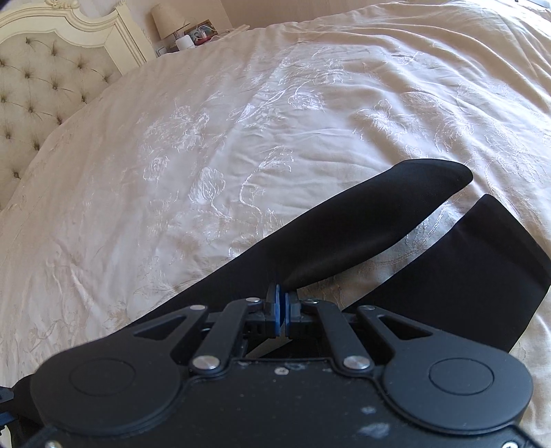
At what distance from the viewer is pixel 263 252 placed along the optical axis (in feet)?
0.53

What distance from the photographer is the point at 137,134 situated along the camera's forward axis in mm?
463

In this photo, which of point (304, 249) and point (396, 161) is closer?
point (304, 249)

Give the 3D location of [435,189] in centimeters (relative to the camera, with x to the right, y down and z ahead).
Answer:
(9.9, -2.5, 14.6)

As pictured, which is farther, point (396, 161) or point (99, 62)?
point (99, 62)

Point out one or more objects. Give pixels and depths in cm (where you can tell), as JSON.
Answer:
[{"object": "tufted cream headboard", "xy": [41, 96]}, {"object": "lamp", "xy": [169, 20], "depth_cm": 103.8}, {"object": "bedspread", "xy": [206, 137], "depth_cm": 35.4}, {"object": "pants", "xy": [362, 224], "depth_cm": 14.8}]

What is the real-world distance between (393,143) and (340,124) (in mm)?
72

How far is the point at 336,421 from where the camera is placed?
3.8 centimetres

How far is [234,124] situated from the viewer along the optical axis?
1.139ft

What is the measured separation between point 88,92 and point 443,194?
1.37 metres

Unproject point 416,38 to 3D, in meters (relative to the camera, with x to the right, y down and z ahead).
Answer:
(0.252, -0.357, 0.339)

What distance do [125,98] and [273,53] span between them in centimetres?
52.6

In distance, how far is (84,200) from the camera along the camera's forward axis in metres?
0.39

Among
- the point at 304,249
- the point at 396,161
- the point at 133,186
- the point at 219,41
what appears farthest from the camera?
the point at 219,41

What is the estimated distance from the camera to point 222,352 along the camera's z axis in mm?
60

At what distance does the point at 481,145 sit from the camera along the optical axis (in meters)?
0.19

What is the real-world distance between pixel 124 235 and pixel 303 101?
0.30m

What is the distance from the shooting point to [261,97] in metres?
0.37
